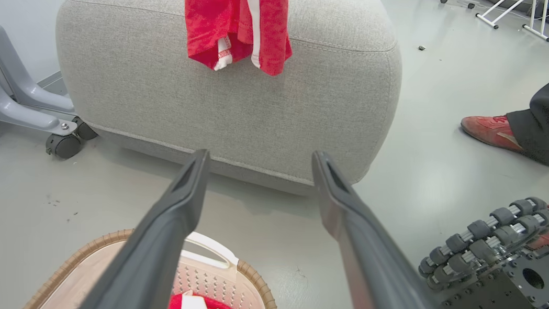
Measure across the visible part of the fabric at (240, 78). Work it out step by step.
True span ≈ 52.3 cm
Edge pixels: (64, 78), (401, 78)
Span in pixels = 401 − 64 = 337 px
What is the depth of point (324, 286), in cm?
41.5
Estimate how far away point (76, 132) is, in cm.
55.2
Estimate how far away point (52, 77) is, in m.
0.66
